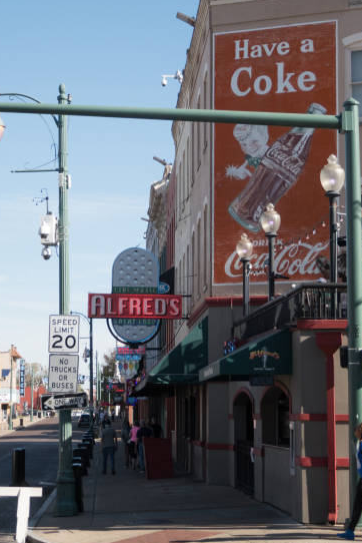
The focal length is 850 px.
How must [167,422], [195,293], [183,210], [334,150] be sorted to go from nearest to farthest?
[334,150]
[195,293]
[183,210]
[167,422]

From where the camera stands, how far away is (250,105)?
22.7 metres

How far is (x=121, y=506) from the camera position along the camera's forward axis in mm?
18372

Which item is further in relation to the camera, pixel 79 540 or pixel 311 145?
pixel 311 145

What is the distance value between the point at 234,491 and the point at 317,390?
22.3 ft

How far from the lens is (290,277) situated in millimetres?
22161

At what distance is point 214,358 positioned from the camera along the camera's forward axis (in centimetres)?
2254

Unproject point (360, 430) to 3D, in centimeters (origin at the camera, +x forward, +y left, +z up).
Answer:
(1255, -266, -235)

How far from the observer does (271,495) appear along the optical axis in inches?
669

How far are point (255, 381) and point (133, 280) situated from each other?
15.9 metres

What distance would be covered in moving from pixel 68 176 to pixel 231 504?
756cm

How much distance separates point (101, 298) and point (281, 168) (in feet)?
21.1

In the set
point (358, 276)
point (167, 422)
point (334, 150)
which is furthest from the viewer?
point (167, 422)

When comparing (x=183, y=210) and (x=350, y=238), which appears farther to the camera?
(x=183, y=210)

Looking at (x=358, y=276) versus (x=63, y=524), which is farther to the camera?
(x=63, y=524)

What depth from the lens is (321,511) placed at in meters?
14.5

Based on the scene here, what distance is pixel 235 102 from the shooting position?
22.8 meters

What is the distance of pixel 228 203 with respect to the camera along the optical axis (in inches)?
893

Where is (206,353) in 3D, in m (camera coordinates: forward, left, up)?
(22.51, -0.68, -2.16)

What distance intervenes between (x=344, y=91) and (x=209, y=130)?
12.7 ft

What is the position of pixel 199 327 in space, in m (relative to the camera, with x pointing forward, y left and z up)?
(22.98, -0.50, -1.50)

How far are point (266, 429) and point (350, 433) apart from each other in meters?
5.10

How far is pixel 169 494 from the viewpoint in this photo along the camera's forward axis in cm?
2068
